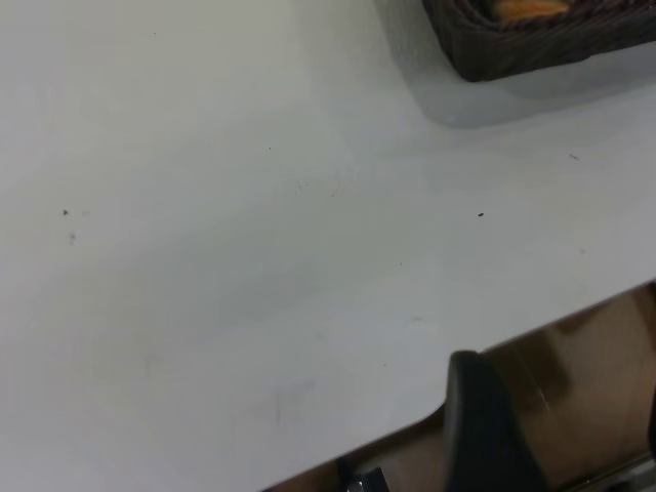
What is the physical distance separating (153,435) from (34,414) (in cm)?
7.8

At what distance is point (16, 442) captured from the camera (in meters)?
0.397

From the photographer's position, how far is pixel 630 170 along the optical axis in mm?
460

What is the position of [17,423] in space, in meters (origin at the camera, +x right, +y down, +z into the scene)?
(-0.201, 0.108, 0.401)

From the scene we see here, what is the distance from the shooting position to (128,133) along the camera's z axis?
47.3cm

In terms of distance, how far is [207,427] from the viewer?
40.0 cm

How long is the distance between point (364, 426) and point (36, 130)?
0.324 metres

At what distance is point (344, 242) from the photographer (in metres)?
0.442

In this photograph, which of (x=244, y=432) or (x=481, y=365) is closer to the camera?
(x=481, y=365)

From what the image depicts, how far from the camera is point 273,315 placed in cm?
42.4

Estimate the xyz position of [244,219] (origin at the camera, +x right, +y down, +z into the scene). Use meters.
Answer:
(-0.065, -0.024, 0.449)

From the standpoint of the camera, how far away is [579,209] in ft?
1.477

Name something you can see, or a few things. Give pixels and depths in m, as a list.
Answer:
- basket [533, 46]: 0.429 m

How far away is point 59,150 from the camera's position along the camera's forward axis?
468 millimetres

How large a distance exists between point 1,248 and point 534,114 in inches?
15.66

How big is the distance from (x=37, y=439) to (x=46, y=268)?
0.114m

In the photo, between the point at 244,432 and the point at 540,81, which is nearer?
the point at 244,432

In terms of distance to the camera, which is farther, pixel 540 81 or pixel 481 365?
pixel 540 81
